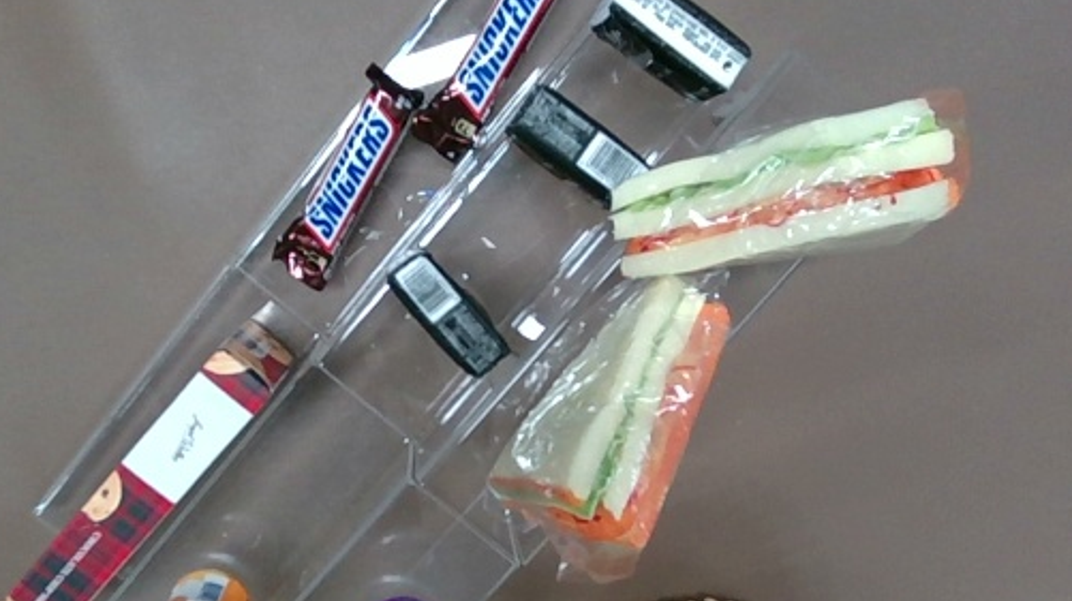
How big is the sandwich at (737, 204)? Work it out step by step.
Actual size ≈ 15.3 cm
Opposite edges: (615, 231), (963, 156)
Size in pixels = sqrt((963 - 615)^2 + (231 - 156)^2) = 356 px
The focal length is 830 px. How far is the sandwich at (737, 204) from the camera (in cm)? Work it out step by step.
Depth = focal length * actual size / size in pixels = 830 * 15.3 / 356 = 35.7 cm
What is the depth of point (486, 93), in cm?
51.0
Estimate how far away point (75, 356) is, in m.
0.577
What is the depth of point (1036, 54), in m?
0.534
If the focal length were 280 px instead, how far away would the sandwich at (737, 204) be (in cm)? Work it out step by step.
Depth = focal length * actual size / size in pixels = 280 * 15.3 / 356 = 12.0 cm
